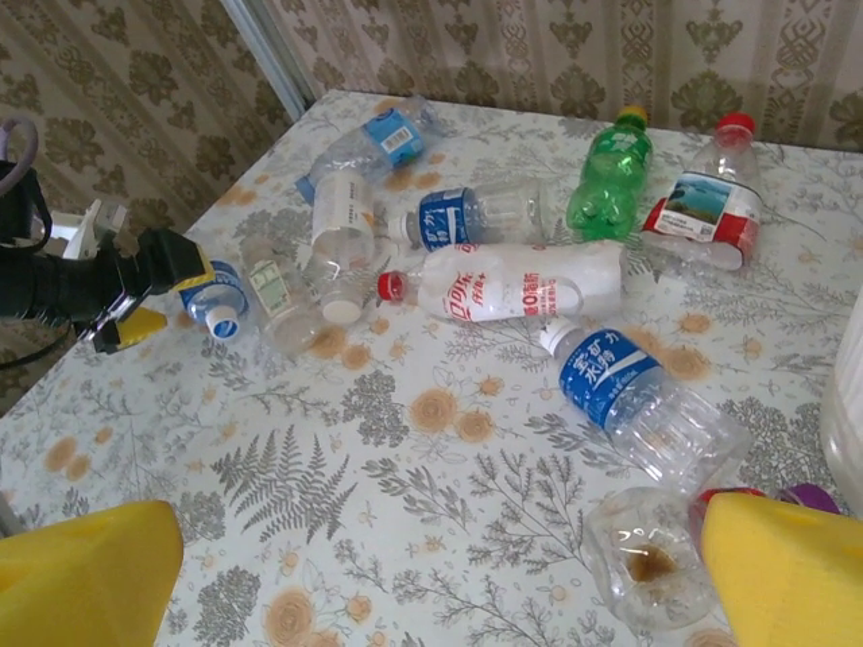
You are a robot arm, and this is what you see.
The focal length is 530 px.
how far ahead of the gripper tips is the white bottle at column 465, row 282 along its axis
(a) 7 in
(b) 15 in
=> (b) 15 in
Tell me whether the white bottle at column 465, row 282 is left or right of the end effector.
(a) left
(b) right
=> (b) right
Is the blue-labelled bottle at column 688, row 444 still farther away than 10 in along the line the tool tip is pointing?
(a) No
(b) Yes
=> (a) No
How much more forward travel do the fingers need to be level with the green bottle at column 603, row 202?
(a) 23 in
(b) 16 in
=> (b) 16 in
